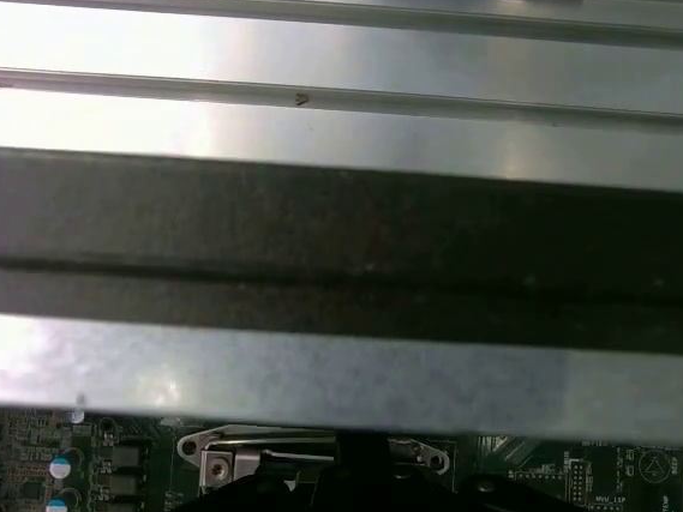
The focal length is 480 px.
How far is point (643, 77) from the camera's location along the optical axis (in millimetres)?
221

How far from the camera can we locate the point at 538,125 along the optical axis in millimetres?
219

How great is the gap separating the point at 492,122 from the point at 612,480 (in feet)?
0.511

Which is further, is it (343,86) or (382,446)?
(343,86)

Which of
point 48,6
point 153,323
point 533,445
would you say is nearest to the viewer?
point 153,323

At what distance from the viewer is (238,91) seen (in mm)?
215

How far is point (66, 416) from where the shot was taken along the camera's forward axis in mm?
176

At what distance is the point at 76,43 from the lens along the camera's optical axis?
8.24 inches

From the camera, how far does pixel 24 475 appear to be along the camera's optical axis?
6.87 inches

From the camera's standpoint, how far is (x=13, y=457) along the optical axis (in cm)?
17.5

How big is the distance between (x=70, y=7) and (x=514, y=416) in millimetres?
249

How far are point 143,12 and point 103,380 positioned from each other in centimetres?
16.2

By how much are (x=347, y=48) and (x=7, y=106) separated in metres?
0.155

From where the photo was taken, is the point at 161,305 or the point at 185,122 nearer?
the point at 161,305

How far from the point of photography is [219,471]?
0.173 metres

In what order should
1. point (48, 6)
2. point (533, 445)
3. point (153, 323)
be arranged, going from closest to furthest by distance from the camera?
point (153, 323) → point (533, 445) → point (48, 6)

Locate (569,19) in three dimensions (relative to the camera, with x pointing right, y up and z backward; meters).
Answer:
(0.105, 0.109, -0.220)

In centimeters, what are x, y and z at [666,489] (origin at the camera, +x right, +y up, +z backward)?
(12.5, -9.0, -18.4)

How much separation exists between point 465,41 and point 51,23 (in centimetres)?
18.7

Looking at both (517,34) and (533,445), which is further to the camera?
(517,34)

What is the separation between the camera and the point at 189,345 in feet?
0.515

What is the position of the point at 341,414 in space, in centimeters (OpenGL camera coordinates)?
(0.0, -5.3, -15.9)

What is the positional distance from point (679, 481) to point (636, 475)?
0.017 m
